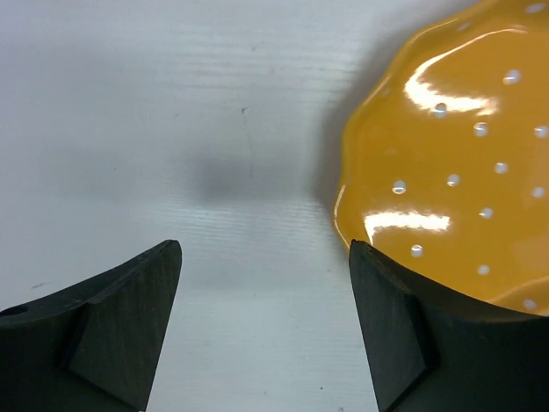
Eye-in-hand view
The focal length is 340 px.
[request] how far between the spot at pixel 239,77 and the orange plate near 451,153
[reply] 12.7 cm.
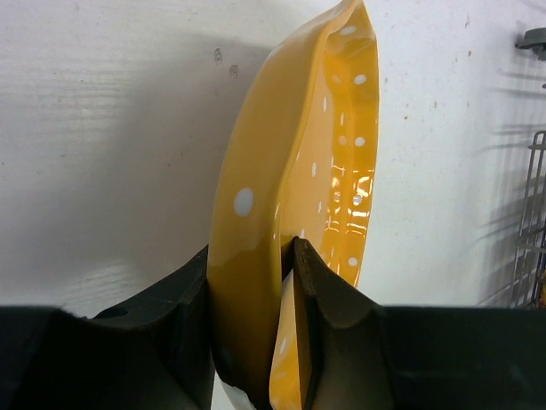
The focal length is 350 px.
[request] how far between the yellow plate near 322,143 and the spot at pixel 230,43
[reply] 7.6 cm.
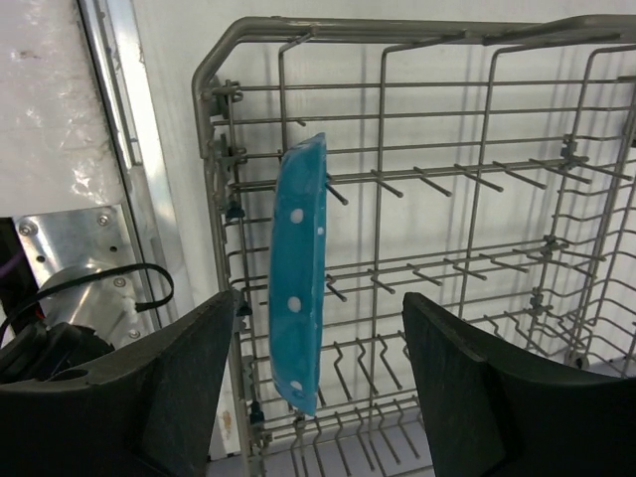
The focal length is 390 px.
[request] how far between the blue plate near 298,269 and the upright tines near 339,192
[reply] 20.6 cm.
